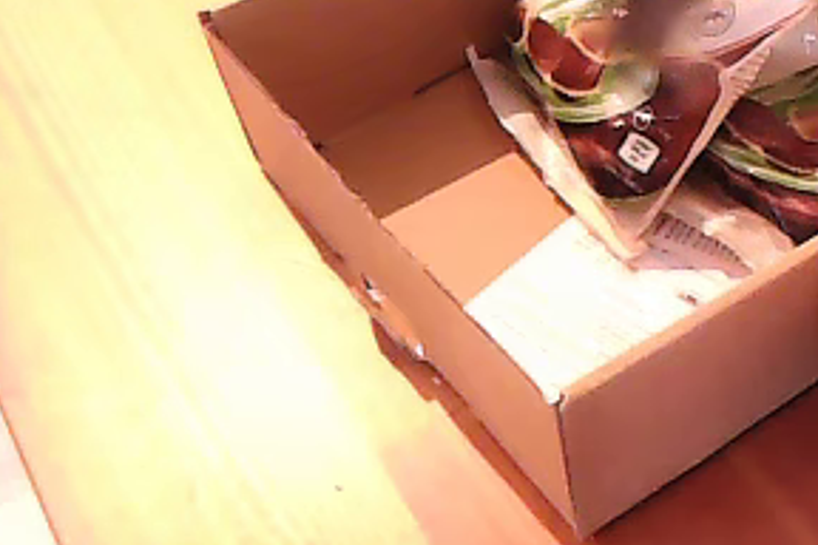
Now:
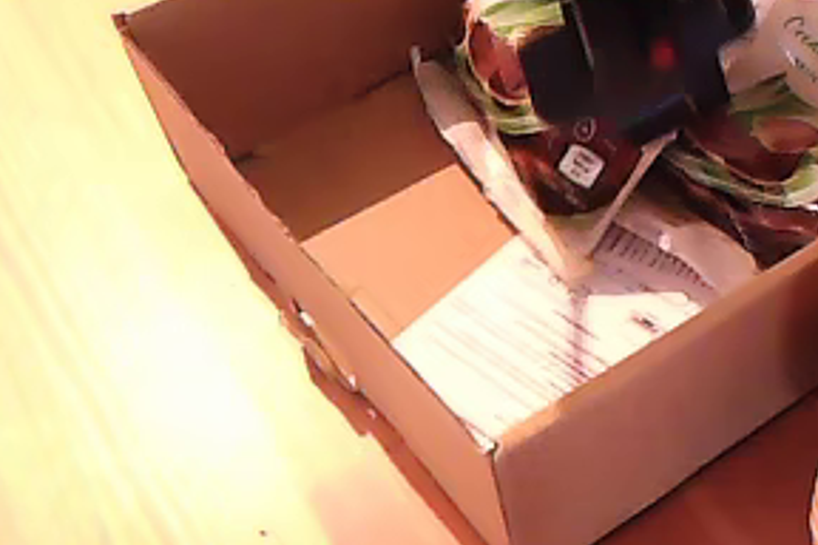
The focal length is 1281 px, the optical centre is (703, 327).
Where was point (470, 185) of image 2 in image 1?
[528, 172]
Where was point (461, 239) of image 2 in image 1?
[522, 219]
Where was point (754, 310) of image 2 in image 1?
[795, 278]
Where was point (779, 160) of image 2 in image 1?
[814, 148]
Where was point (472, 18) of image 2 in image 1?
[530, 16]
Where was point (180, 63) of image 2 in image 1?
[260, 57]
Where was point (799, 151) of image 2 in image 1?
out of view
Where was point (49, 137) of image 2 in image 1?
[130, 130]
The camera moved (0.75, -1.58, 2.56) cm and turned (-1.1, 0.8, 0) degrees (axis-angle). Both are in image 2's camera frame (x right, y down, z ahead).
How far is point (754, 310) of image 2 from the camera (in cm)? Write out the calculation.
Match in image 1: (795, 278)
Lens distortion: small
With the camera's turn undone = (795, 278) rotated by (1.1, -0.8, 0) degrees = (777, 253)
Parallax in y = 253 - 310 = -57 px
Pixels from centre = 253 - 327 = -74 px
Depth = (focal length × move down - pixels from centre × move ahead) / parallax = (1281 × (-1.58) - (-74) × 2.56) / (-57) = (-2023.98 - (-189.44)) / (-57) = -1834.54 / (-57) = 32.2 cm
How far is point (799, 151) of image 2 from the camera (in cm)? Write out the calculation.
Match in image 1: out of view, so can't triangulate
Depth ≈ 38.8 cm
